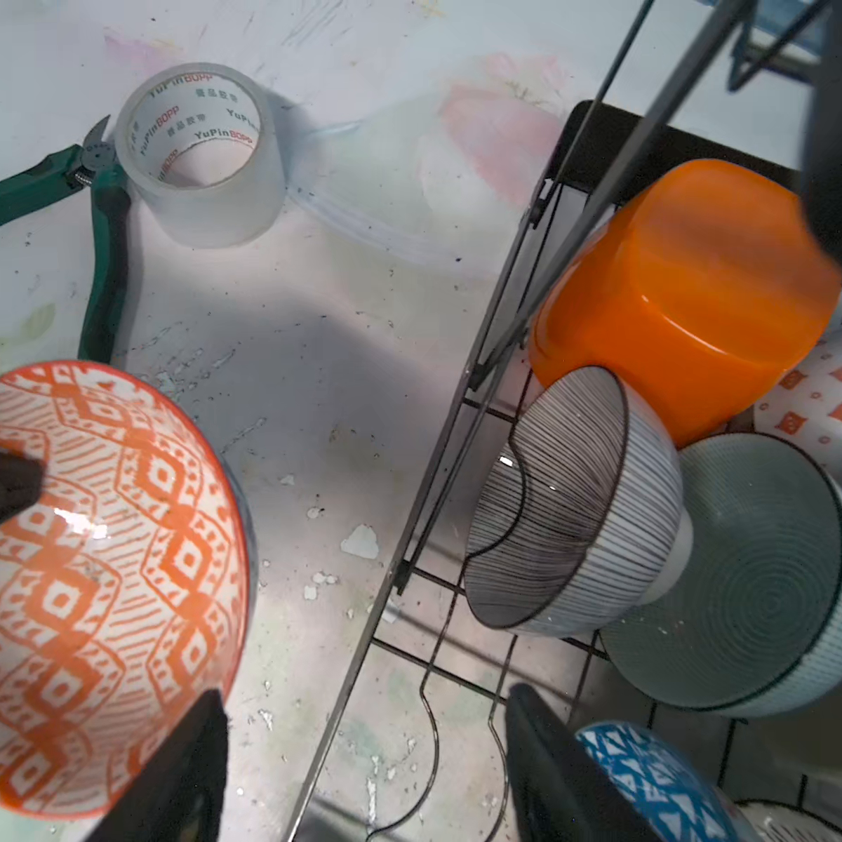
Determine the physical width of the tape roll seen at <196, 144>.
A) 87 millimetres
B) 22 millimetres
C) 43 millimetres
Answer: A) 87 millimetres
